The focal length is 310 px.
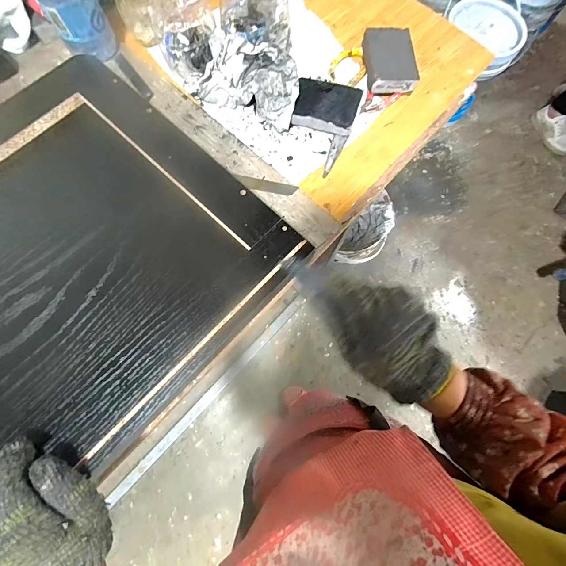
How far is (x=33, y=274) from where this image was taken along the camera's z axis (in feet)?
1.084

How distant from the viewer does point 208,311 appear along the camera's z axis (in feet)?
1.026

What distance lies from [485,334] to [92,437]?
1.316 meters

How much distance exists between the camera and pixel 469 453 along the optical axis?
0.853 feet

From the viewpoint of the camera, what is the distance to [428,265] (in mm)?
1260

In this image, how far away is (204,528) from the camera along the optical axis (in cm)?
106.1

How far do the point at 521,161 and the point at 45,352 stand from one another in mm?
1955

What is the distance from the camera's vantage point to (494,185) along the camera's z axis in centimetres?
143.7

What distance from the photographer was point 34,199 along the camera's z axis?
1.173 ft

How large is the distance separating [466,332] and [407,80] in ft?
3.386

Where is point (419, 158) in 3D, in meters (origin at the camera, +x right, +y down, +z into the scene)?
(0.649, -0.591, 1.449)

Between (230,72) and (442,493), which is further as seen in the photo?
(230,72)

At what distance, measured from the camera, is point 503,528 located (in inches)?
6.58

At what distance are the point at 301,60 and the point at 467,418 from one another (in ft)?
1.791

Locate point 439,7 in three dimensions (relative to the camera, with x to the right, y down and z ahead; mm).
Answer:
(654, -1149, 1275)

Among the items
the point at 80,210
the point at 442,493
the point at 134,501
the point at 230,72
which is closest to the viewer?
the point at 442,493

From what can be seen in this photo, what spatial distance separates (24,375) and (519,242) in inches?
68.18

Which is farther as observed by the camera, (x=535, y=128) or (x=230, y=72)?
(x=535, y=128)

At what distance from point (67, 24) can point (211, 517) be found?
1.342 metres

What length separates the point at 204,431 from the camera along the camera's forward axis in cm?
112.5

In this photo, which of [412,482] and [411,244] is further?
[411,244]

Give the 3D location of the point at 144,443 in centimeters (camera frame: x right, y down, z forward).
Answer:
(-49.7, 57.7, 109.9)

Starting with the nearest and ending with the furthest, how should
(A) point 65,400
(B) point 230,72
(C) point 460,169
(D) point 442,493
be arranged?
(D) point 442,493 → (A) point 65,400 → (B) point 230,72 → (C) point 460,169
